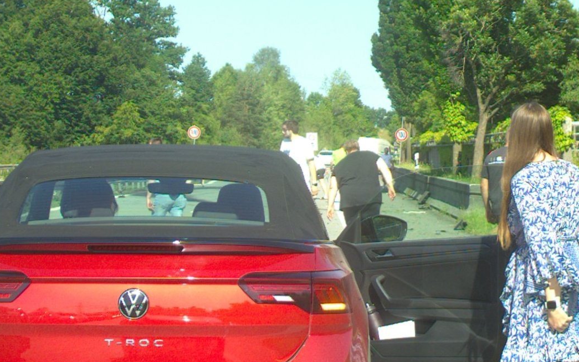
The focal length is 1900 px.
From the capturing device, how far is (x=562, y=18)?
5260 centimetres

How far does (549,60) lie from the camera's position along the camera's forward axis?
54.6 metres

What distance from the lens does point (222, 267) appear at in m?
6.90

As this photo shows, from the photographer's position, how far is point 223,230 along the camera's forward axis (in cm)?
705

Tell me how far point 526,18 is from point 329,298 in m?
48.4

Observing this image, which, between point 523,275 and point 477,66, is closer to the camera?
point 523,275

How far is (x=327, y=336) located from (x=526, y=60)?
155 feet

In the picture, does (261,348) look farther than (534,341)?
No

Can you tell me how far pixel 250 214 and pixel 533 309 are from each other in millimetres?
1685

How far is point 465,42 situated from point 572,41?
320cm

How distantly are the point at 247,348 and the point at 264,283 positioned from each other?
0.24 m

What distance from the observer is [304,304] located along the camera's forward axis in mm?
6977

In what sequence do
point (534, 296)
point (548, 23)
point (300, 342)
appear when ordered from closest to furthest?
point (300, 342)
point (534, 296)
point (548, 23)

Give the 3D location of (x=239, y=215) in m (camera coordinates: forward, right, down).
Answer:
(7.13, -0.19, 0.13)

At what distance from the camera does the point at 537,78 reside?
57.1 m

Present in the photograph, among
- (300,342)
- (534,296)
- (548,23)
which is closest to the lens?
(300,342)

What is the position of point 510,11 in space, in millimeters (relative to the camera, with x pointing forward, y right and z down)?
(54070, 6288, -4780)

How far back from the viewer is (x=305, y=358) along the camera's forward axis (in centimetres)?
693

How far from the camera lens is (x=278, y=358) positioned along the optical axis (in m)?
6.91

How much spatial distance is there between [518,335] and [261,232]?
1.48 m

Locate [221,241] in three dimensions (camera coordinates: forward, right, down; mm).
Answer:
(6894, -247, 217)

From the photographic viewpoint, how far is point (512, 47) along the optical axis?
5492cm

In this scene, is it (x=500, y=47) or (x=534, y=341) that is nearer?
(x=534, y=341)
